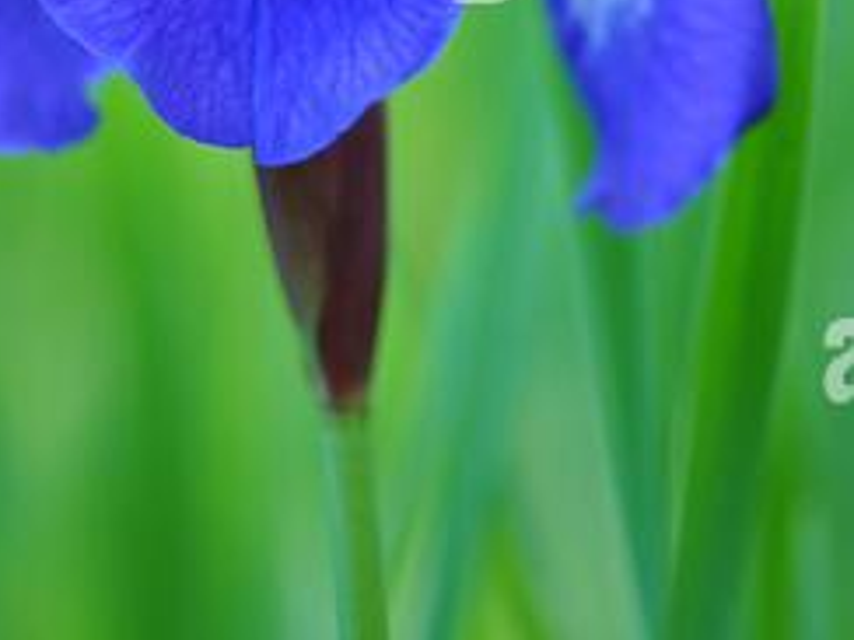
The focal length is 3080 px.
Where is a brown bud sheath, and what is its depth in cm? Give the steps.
Position in the image: (334, 253)
Opposite edges: (334, 145), (337, 410)
Size in pixels = √((337 − 334)² + (410 − 145)²) = 265 px
Real size ≈ 2.3 cm
Depth = focal length × real size ÷ size in pixels = 3080 × 2.3 ÷ 265 = 26.7 cm
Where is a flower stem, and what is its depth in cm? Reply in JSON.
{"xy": [358, 561], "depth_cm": 27.2}
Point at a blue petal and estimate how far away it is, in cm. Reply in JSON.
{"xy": [218, 8], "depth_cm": 25.3}
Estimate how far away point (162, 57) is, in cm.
25.0
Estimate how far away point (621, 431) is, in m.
0.30
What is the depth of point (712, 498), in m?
0.29
